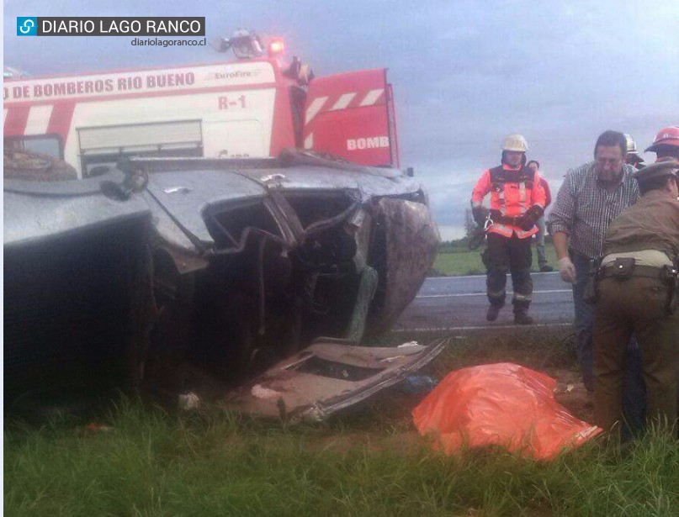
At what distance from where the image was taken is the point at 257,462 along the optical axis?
3.05m

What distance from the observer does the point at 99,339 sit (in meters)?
3.56

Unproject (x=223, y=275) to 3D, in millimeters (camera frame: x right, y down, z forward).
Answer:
(-582, 84, 4062)

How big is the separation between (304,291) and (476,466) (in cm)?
194

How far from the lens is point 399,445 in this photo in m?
3.25

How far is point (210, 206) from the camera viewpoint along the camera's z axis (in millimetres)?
3420

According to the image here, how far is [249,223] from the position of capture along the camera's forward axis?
4074 mm

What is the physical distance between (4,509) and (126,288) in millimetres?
1046

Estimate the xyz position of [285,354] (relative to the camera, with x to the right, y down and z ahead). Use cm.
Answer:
(-30, 54, 455)

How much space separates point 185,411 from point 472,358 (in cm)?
189

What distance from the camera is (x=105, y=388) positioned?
3717mm

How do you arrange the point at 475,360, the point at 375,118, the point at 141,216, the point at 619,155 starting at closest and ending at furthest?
the point at 141,216 → the point at 619,155 → the point at 475,360 → the point at 375,118

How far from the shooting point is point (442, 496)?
2.74 metres

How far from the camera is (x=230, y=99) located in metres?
6.53

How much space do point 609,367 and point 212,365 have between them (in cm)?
200

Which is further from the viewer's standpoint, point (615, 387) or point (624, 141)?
point (624, 141)

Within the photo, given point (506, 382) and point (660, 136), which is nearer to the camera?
point (506, 382)

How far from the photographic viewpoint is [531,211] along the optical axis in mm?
6320

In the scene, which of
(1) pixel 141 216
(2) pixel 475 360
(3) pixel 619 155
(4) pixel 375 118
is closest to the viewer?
(1) pixel 141 216

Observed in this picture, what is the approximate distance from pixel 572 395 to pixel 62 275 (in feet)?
8.33

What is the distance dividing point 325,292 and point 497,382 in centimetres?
159

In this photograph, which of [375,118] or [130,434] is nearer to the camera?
[130,434]

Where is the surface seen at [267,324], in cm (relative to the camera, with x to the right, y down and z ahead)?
(-40, 37, 450)
